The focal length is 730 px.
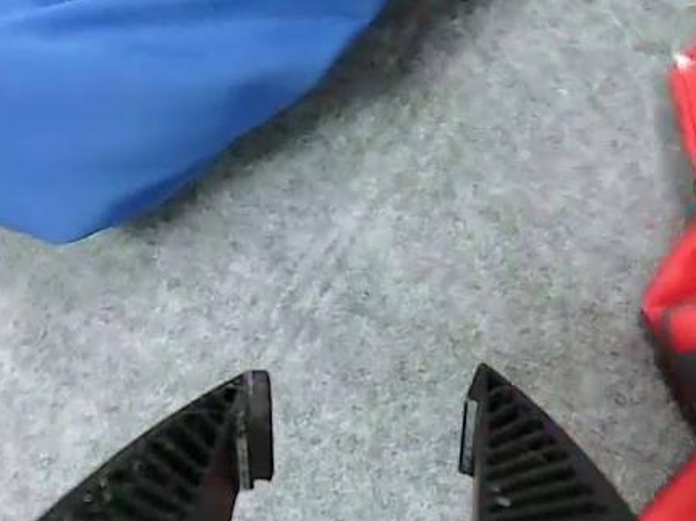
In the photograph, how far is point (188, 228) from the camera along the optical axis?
24.2cm

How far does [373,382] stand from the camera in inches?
9.47

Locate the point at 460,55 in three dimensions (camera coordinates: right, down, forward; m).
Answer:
(0.036, -0.065, 0.240)

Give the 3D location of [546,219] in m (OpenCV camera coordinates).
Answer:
(0.063, -0.013, 0.240)

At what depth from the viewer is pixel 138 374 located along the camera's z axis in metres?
0.242

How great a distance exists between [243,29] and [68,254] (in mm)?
103

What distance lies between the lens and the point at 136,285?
24.2 cm

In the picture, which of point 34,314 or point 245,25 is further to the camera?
point 34,314

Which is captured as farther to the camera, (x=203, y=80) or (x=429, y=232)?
(x=429, y=232)

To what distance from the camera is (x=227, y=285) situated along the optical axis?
24.2 cm

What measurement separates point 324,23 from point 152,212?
0.293 feet

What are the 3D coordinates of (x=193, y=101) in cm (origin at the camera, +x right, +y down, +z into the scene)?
(-4.0, -4.2, 19.1)

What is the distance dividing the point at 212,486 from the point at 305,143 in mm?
153

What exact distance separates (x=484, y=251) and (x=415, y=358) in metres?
0.041

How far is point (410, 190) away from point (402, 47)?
0.150 ft

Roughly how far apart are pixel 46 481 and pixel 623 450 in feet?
0.622

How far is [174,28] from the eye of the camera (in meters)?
0.187

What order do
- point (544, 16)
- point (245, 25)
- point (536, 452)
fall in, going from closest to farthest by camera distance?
point (536, 452) → point (245, 25) → point (544, 16)

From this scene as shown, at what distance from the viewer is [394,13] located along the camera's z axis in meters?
0.241

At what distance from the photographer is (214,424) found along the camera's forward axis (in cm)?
11.5

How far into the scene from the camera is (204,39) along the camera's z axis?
7.38 inches

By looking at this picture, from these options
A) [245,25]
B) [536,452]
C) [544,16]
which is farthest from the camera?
[544,16]
